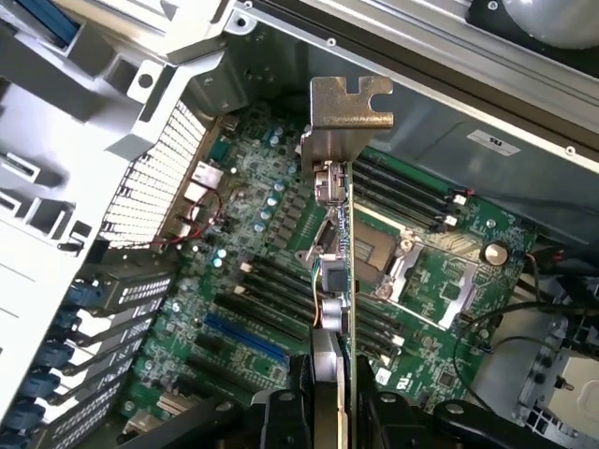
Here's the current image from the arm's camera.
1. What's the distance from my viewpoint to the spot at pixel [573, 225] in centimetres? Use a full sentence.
The camera depth at the spot at pixel [573, 225] is 29.7 cm.
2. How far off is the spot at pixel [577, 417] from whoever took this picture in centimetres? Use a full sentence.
The spot at pixel [577, 417] appears at a camera distance of 24.8 cm.
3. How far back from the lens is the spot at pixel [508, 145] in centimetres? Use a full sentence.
The z-distance from the camera to the spot at pixel [508, 145] is 21.3 cm.
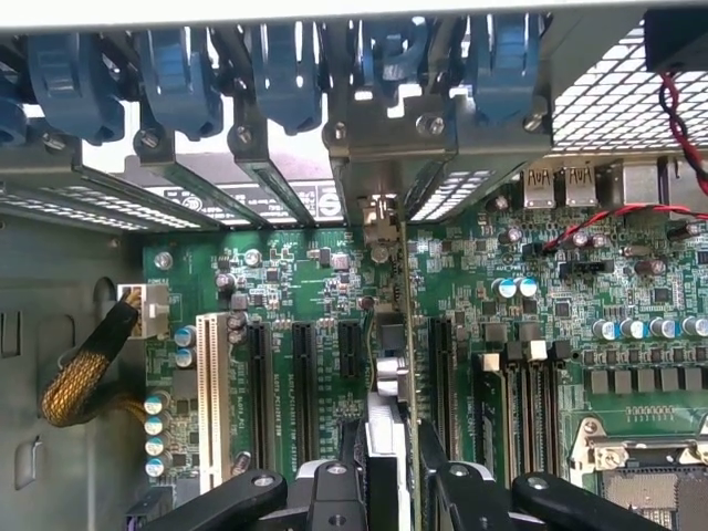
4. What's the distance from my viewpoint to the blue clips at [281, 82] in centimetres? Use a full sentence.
The camera depth at the blue clips at [281, 82] is 7.9 cm.
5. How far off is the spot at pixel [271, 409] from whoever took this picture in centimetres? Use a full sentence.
The spot at pixel [271, 409] appears at a camera distance of 19.9 cm.
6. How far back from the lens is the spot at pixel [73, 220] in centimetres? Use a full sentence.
The z-distance from the camera to the spot at pixel [73, 220] is 15.0 cm.
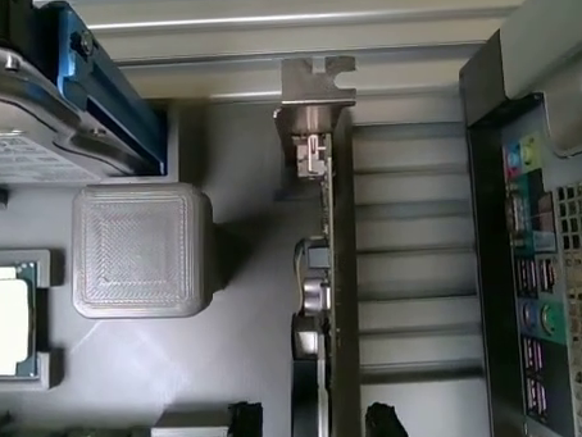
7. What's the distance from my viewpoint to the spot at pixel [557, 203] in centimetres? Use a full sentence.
The camera depth at the spot at pixel [557, 203] is 19.8 cm.
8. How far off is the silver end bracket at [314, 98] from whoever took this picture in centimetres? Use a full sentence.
The silver end bracket at [314, 98] appears at a camera distance of 13.0 cm.
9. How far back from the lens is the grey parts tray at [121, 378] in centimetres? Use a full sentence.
The z-distance from the camera to the grey parts tray at [121, 378] is 23.6 cm.
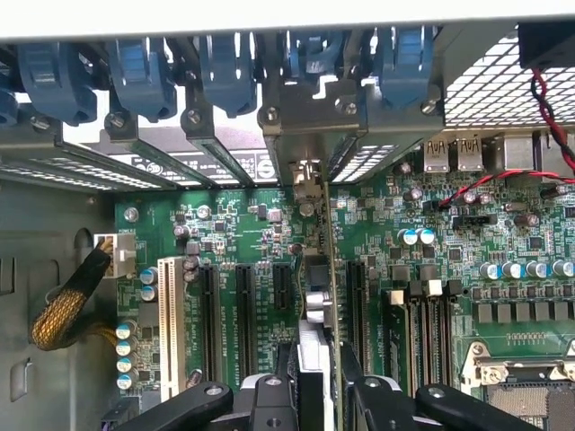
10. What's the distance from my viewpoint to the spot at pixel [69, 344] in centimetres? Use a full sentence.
The camera depth at the spot at pixel [69, 344] is 15.2 cm.
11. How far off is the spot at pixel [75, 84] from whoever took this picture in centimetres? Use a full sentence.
The spot at pixel [75, 84] appears at a camera distance of 8.2 cm.
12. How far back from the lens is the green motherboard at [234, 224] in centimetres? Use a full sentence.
The z-distance from the camera to the green motherboard at [234, 224] is 20.2 cm.
